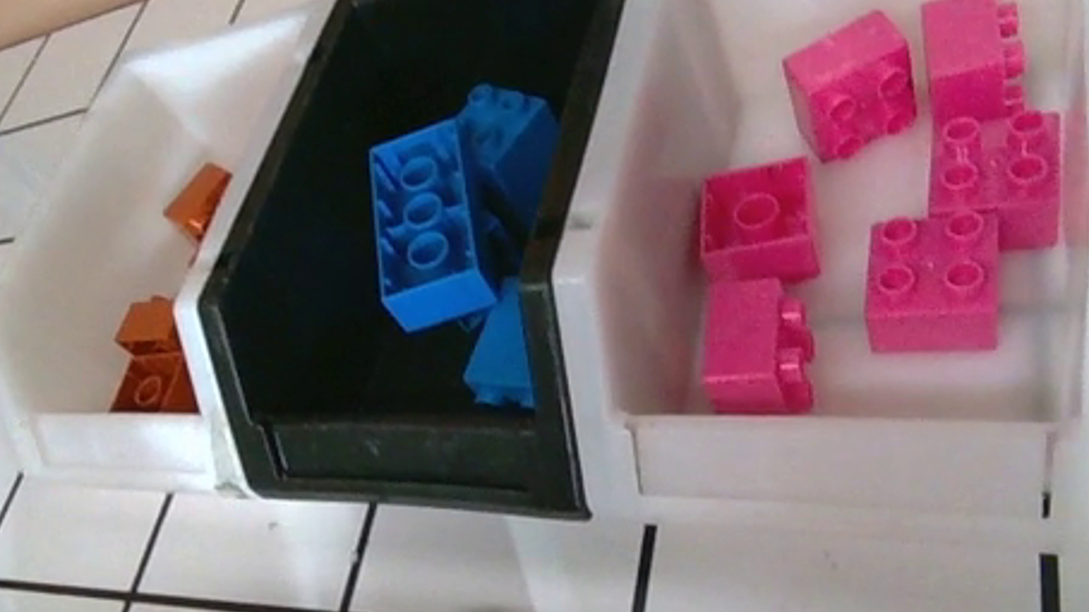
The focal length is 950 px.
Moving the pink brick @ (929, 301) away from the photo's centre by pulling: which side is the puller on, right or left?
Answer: Right
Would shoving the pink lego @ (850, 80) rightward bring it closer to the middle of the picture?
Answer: No
